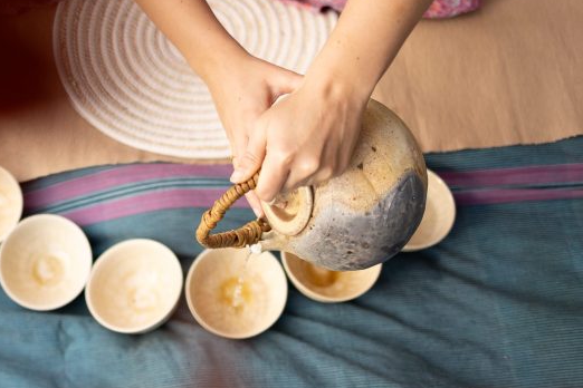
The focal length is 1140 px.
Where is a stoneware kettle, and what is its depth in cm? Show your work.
Location: (341, 203)
Opposite edges: (204, 245), (423, 170)
Size in the image = √((423 - 204)² + (245 - 170)²) = 231 px
True size ≈ 17.0 cm
Depth = focal length × true size / size in the image = 1140 × 17.0 / 231 = 83.9 cm
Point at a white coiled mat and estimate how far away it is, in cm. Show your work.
Location: (160, 74)
Opposite edges: (61, 80), (327, 36)
Size in the image = √((327 - 61)² + (80 - 36)²) = 270 px
True size ≈ 29.3 cm
Depth = focal length × true size / size in the image = 1140 × 29.3 / 270 = 123.7 cm
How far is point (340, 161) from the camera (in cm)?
82.9
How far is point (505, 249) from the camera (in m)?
1.127
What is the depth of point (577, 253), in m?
1.123
